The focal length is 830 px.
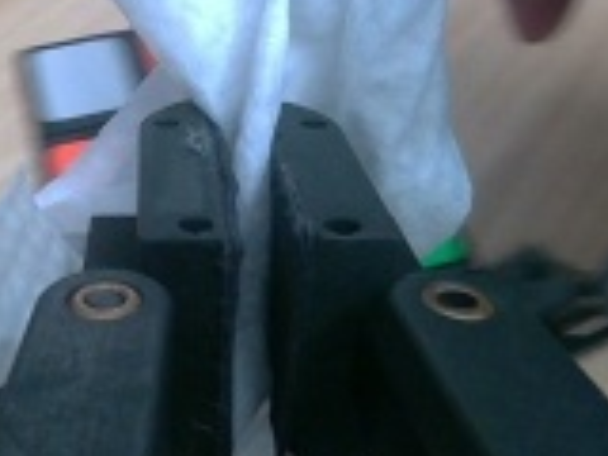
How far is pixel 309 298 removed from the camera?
0.241ft

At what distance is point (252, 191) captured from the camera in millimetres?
87

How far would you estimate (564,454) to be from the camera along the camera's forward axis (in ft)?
0.181

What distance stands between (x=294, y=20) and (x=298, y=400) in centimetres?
4.3

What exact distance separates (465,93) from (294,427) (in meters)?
0.174

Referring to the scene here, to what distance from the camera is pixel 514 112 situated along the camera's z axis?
0.775 ft

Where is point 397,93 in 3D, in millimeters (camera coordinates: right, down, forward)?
(10, -16, 98)

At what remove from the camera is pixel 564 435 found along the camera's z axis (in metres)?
0.057

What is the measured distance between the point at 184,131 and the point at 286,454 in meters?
0.035

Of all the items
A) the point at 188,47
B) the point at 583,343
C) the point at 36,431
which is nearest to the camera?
the point at 36,431

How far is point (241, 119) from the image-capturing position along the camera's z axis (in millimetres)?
91

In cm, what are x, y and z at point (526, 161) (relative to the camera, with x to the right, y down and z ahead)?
(5.7, -1.8, 22.8)

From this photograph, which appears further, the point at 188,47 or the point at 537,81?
the point at 537,81

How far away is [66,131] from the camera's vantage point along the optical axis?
118 millimetres

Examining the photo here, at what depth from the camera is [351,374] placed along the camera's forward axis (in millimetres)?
78

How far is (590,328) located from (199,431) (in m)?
0.069

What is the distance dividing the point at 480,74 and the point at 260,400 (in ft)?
0.575

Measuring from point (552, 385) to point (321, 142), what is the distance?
0.116ft

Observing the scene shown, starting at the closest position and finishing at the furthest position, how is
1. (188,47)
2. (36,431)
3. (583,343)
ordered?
(36,431) < (188,47) < (583,343)

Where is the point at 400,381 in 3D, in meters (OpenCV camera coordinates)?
(0.007, 0.012, 0.067)

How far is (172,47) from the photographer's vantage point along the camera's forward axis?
0.092m

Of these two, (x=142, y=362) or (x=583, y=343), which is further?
(x=583, y=343)
